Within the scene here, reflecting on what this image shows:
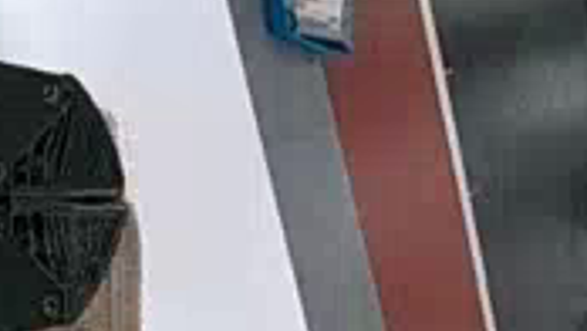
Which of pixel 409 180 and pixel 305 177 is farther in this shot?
pixel 409 180

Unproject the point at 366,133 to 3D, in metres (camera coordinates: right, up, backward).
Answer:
(0.240, 0.102, -2.360)

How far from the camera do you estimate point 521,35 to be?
4.07m

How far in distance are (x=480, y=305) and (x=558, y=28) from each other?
8.657ft

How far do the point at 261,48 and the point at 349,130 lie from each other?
0.46 meters

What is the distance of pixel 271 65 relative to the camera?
195.8cm

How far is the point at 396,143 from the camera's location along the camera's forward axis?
2.54 m

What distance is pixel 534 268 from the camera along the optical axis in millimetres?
3718

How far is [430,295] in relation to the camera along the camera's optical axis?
261.3 cm

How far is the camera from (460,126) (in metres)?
3.08

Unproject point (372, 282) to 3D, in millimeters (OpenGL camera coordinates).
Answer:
(252, -364, -2260)

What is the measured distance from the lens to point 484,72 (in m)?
3.46

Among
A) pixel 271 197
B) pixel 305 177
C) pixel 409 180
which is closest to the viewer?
pixel 271 197

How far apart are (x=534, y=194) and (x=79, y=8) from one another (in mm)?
3802

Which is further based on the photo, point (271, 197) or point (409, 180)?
point (409, 180)

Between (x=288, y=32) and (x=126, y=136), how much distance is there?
1596 mm

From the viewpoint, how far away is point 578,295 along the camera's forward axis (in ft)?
14.46

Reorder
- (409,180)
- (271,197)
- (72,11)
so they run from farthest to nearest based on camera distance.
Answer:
(409,180)
(271,197)
(72,11)

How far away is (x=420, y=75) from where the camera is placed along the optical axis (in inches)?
109.85

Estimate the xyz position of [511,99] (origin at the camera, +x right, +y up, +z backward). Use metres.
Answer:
(1.143, 0.344, -3.748)

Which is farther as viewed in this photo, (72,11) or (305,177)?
(305,177)

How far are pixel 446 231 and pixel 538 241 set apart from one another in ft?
4.22

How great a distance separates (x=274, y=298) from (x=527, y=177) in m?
3.62
